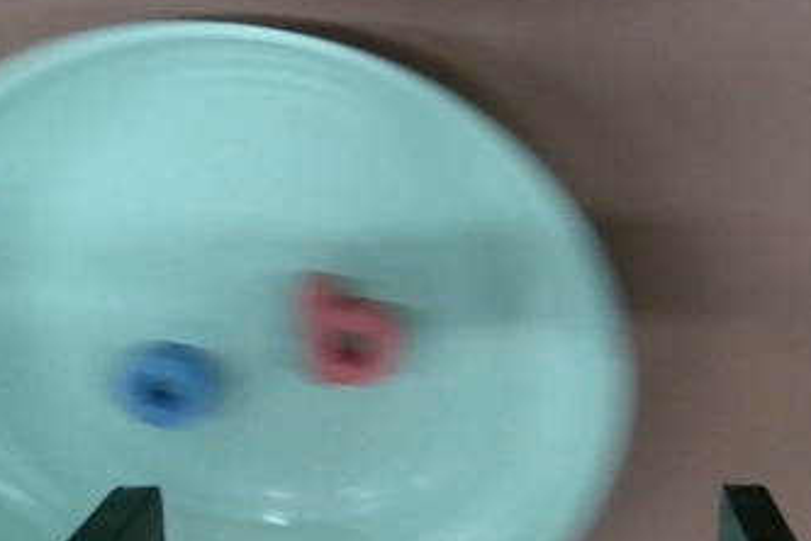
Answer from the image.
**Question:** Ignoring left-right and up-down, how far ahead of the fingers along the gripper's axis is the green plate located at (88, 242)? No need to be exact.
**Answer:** 9 centimeters in the pointing direction.

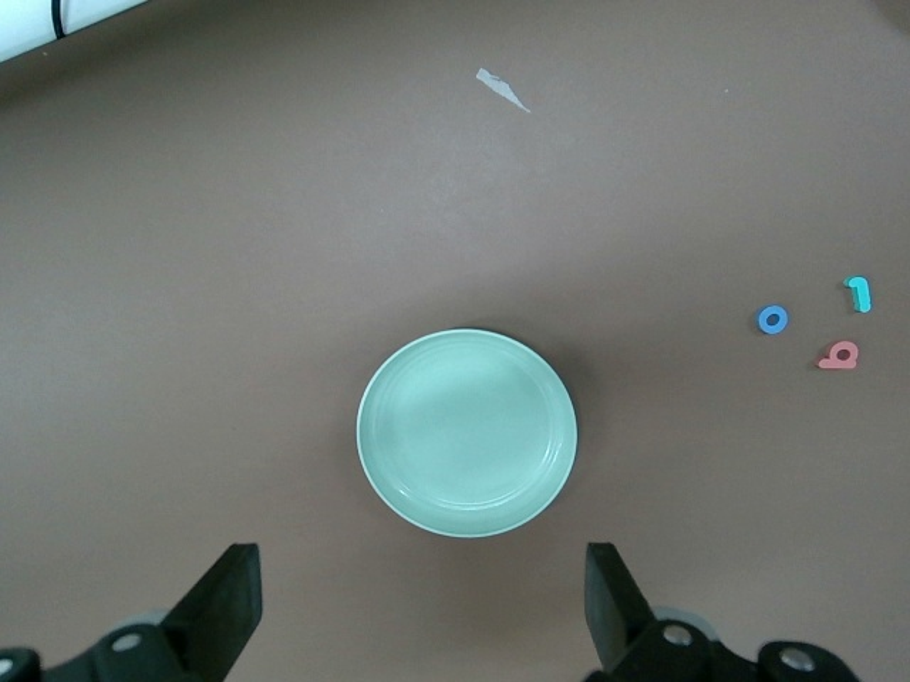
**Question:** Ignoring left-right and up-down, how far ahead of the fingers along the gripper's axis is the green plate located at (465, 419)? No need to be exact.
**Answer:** 34 centimeters in the pointing direction.

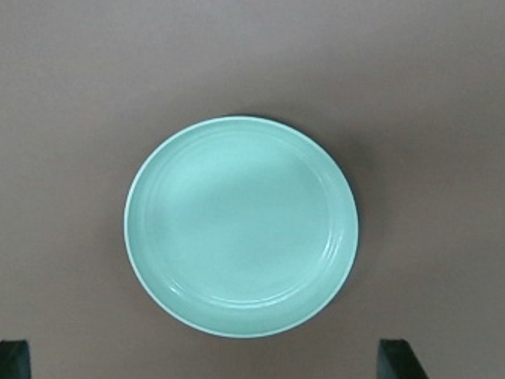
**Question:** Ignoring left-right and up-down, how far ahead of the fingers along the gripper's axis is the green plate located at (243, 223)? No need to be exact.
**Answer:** 34 centimeters in the pointing direction.

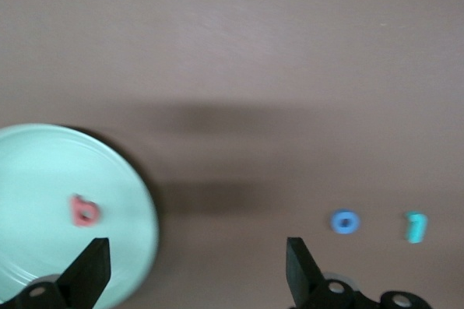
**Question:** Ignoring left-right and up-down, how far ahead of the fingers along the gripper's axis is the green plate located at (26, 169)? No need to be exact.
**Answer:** 13 centimeters in the pointing direction.

